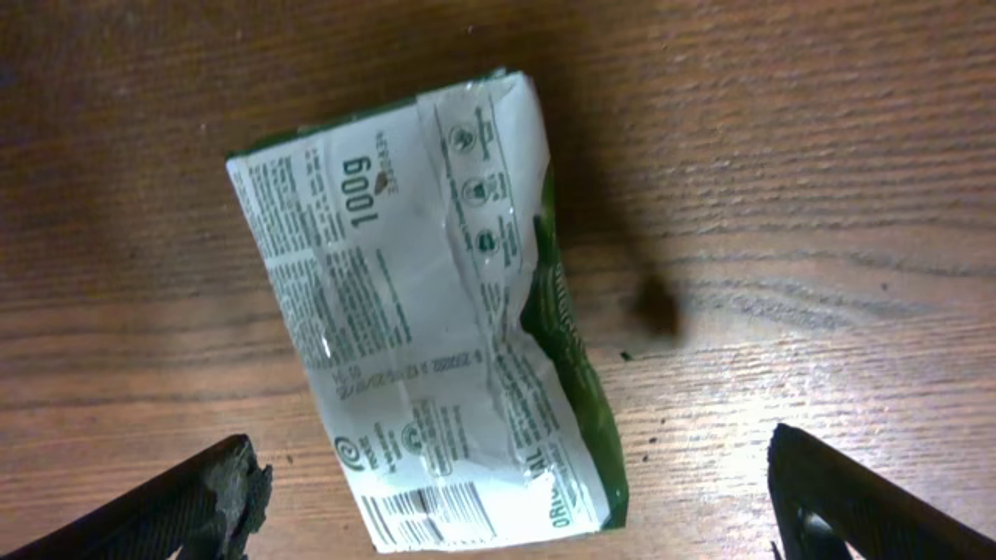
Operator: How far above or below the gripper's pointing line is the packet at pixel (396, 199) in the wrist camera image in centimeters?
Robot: Just 4.9 centimetres up.
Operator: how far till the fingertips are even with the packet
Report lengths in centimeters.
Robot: 0.8 centimetres.
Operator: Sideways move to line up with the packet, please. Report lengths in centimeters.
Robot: About 1.6 centimetres left.
